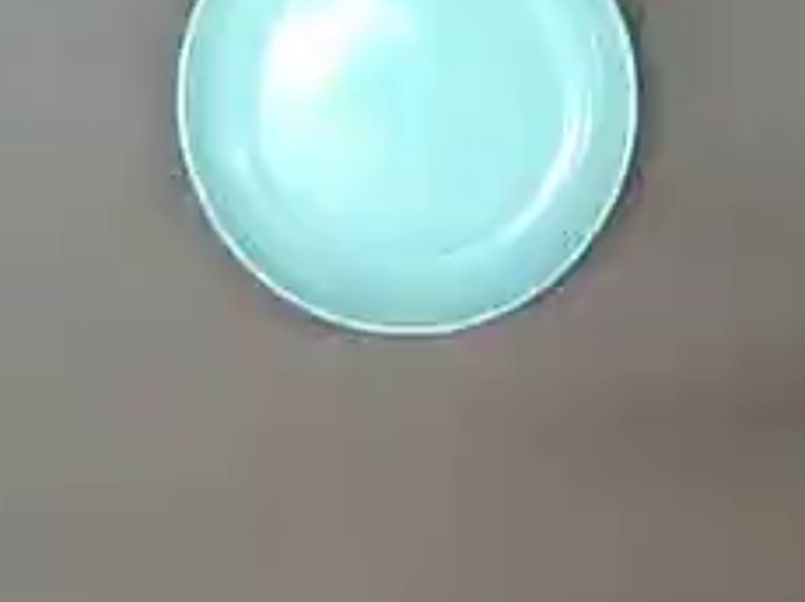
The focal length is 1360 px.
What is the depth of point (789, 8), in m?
0.61
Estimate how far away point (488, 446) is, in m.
0.65
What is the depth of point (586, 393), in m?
0.64
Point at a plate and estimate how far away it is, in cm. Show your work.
Position in the image: (407, 64)
Endpoints: (180, 101), (635, 101)
Span in the image = 635 - 180 = 455 px
Real span: about 19.8 cm
Distance = focal length * real span / span in the image = 1360 * 19.8 / 455 = 59.2 cm
